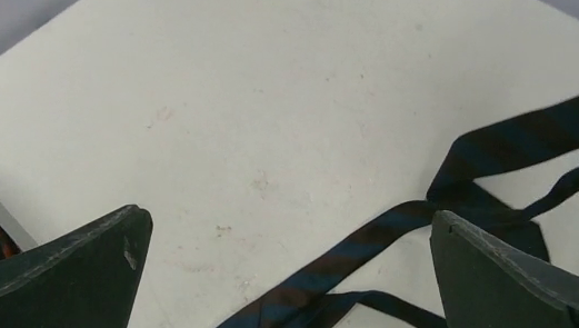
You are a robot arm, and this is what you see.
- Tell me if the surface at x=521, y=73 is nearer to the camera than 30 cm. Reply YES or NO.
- NO.
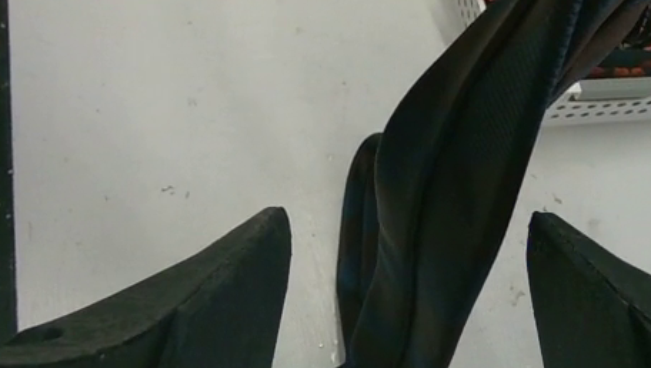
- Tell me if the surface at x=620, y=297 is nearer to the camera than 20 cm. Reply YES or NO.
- YES.
